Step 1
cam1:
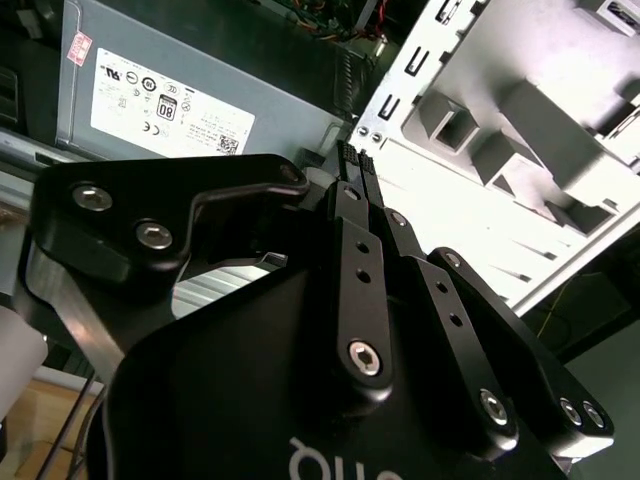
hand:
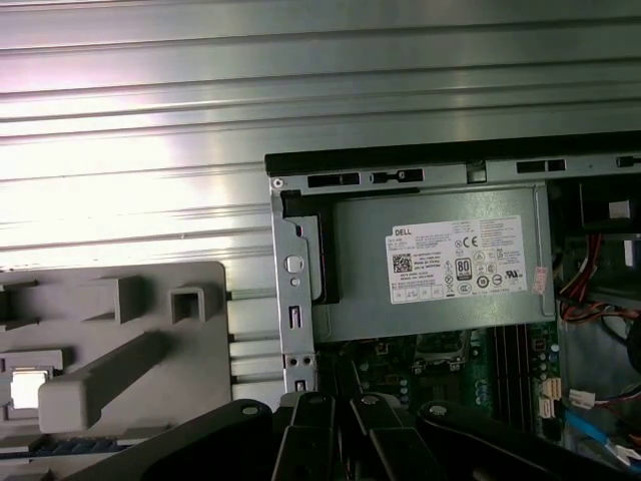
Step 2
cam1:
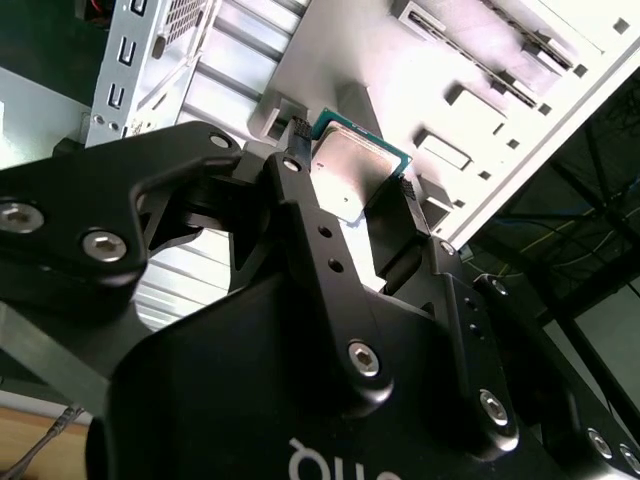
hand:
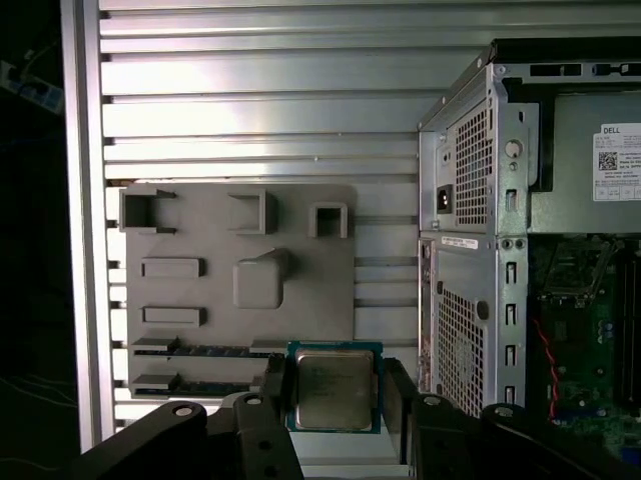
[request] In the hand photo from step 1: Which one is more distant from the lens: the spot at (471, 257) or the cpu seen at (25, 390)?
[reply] The cpu seen at (25, 390)
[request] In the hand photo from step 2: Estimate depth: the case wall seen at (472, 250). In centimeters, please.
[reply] 23.9cm
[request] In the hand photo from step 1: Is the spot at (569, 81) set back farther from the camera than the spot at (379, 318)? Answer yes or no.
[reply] Yes
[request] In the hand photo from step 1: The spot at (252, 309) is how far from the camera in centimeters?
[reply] 37.3cm
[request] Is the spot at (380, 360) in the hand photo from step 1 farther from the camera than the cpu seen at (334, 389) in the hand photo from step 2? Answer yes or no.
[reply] Yes
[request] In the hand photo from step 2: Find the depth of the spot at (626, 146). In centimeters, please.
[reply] 21.7cm
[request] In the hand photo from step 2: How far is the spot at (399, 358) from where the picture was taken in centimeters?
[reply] 38.3cm
